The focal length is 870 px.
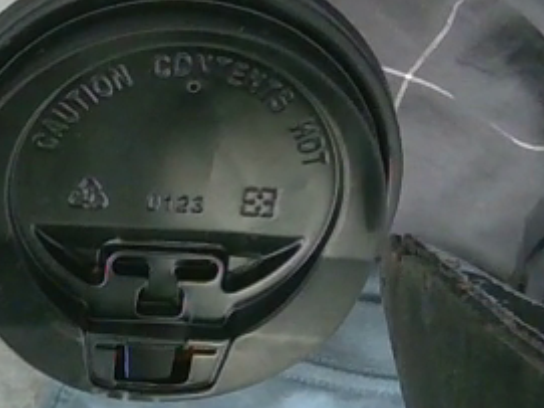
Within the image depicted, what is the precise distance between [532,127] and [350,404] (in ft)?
0.347

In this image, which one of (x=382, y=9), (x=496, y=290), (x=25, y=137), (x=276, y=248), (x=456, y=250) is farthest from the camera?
(x=456, y=250)

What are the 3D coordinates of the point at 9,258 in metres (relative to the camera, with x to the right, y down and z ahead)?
(-0.048, 0.010, 0.154)

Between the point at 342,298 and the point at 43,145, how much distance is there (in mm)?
64

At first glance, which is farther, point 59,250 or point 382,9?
point 382,9

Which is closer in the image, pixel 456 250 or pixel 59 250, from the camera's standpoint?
pixel 59 250

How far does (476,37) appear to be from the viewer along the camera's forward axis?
0.805 feet

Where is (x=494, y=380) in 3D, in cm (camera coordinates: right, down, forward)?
(2.5, 2.0, 10.5)

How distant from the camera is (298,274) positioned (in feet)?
0.544

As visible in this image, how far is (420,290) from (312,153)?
1.30 inches

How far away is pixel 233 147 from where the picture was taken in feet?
0.493

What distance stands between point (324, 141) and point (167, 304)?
0.143 ft

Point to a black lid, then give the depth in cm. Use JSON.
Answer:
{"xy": [165, 169], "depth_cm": 15.0}

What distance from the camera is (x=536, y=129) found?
0.893ft

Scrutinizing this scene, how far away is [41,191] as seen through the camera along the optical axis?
0.148 m

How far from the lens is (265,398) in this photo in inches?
11.37

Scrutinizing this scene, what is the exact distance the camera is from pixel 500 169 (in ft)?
0.936

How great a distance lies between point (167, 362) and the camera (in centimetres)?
17.3
